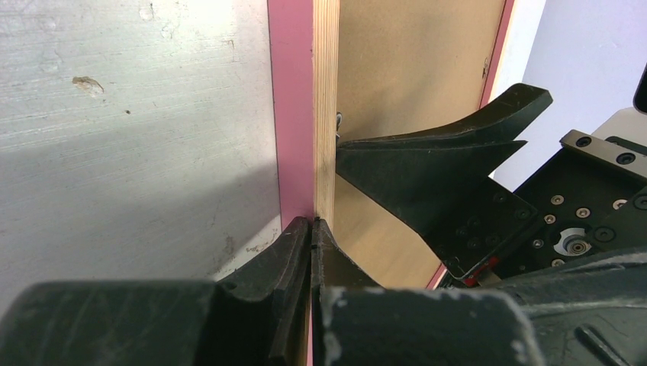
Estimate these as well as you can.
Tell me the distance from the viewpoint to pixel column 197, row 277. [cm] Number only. 12.9
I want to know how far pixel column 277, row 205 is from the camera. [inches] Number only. 6.1
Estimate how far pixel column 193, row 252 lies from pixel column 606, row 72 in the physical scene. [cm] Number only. 84.0
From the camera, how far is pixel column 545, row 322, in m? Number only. 0.073
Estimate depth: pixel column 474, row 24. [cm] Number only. 28.0
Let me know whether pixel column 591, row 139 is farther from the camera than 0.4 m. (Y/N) N
